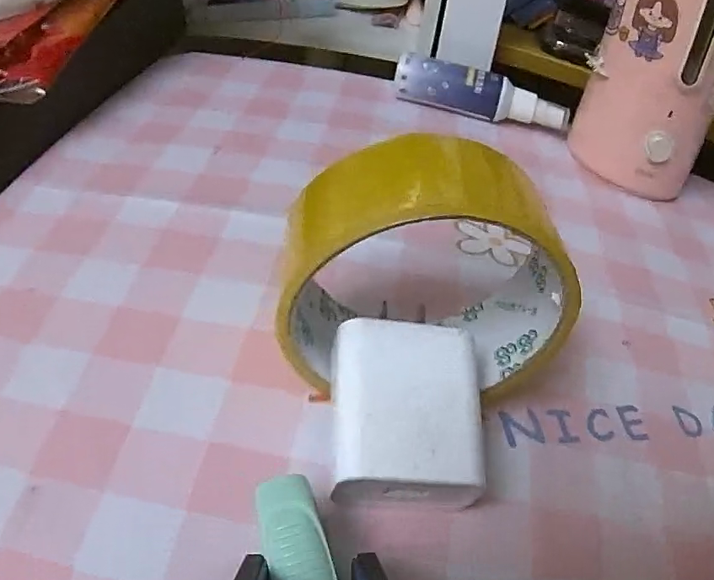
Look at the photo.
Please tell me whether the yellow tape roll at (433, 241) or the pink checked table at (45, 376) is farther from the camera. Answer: yellow tape roll
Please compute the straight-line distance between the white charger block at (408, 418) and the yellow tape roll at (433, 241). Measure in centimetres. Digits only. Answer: 13.8
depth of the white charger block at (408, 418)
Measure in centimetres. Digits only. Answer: 17.7
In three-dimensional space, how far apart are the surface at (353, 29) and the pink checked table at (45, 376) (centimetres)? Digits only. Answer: 45.1
